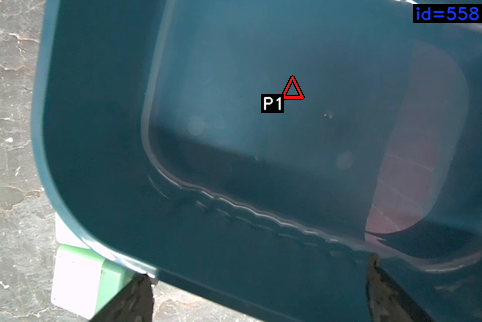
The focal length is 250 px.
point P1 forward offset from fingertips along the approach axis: 9.2 centimetres
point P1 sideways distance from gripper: right 2.0 centimetres
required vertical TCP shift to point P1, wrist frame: up 5.2 centimetres
